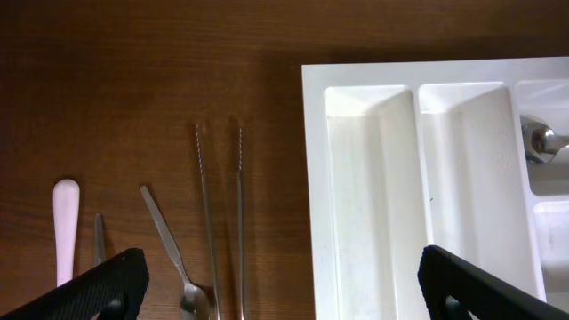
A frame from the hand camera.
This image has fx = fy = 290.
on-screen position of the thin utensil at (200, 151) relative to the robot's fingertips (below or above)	above
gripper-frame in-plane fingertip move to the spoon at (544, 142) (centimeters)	23.9 right / 2.9 down
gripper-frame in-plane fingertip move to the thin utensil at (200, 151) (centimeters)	8.1 left / 4.1 down
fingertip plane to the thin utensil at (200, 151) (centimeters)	18.0
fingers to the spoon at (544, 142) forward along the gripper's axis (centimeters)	17.4
